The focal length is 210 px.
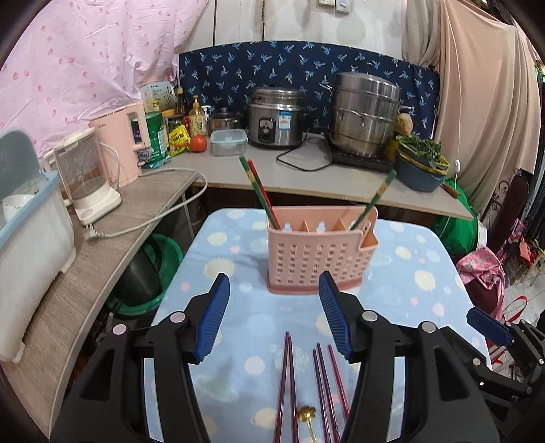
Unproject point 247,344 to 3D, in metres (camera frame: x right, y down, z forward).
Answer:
(-0.041, 0.193, 0.287)

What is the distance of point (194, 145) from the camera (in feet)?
2.609

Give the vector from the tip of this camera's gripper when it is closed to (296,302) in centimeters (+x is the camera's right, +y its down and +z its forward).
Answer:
(4.2, 11.0, 22.2)

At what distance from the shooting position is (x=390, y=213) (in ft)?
2.456

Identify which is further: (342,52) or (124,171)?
(342,52)

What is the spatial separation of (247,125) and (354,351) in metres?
1.180

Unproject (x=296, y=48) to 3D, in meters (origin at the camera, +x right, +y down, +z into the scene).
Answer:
(0.117, -0.852, 0.770)

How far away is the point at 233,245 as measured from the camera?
466 millimetres

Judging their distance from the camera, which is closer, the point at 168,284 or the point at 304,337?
the point at 304,337

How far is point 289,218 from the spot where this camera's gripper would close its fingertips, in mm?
217

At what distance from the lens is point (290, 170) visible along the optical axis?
2.288ft

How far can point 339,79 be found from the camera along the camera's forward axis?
63.3cm

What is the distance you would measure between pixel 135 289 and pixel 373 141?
0.958m

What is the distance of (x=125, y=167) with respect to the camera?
52.0 centimetres

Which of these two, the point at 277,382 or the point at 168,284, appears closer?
the point at 277,382

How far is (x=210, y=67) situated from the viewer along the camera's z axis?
0.874m

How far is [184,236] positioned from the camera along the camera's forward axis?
0.744m

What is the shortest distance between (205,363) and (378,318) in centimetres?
29.3

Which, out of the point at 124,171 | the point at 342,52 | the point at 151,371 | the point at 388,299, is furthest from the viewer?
the point at 342,52

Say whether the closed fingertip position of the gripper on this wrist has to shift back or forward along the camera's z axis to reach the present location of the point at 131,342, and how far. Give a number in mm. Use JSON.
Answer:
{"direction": "back", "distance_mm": 73}

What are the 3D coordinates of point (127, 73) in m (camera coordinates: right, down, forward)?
(-0.619, -0.627, 0.558)

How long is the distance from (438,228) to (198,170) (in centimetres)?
107.4

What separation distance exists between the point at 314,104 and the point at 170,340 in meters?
1.152

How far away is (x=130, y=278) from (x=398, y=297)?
677 millimetres

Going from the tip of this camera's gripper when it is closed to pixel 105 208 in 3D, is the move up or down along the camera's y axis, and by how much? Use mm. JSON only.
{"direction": "up", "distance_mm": 68}

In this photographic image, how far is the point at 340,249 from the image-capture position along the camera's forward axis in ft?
1.000

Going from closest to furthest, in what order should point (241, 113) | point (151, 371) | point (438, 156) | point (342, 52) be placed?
point (151, 371), point (438, 156), point (342, 52), point (241, 113)
